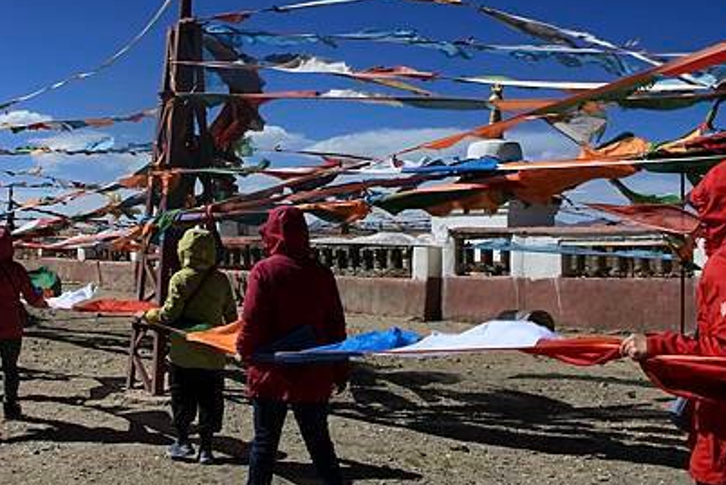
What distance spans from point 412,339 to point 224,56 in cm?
480

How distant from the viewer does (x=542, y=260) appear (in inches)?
599

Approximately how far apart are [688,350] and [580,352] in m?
1.00

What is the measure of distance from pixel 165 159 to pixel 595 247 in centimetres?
735

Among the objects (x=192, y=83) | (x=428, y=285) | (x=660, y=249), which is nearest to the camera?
(x=192, y=83)

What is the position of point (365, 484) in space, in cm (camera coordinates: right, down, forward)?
(1, 159, 639)

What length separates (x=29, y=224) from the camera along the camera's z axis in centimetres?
1157

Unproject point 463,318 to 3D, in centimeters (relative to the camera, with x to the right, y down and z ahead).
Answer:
(166, 125, 1610)

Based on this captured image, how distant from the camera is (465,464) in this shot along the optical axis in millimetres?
6982

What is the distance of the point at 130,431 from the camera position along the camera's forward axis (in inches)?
305

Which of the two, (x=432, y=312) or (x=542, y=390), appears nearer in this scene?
(x=542, y=390)

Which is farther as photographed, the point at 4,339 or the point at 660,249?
the point at 660,249

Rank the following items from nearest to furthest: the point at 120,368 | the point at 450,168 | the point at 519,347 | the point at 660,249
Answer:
the point at 519,347
the point at 450,168
the point at 120,368
the point at 660,249

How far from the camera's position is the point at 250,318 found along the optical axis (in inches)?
204

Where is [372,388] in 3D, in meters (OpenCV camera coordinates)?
(0.10, 1.52, 10.05)

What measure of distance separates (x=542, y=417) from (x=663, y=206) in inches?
88.8

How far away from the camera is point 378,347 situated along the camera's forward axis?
16.9 ft

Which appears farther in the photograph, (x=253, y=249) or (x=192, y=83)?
(x=253, y=249)

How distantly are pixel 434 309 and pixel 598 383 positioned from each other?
6.09 m

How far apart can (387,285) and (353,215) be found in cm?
894

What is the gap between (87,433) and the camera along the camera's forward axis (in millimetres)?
7659

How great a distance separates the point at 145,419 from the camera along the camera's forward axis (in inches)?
323

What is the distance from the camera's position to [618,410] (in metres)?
9.03
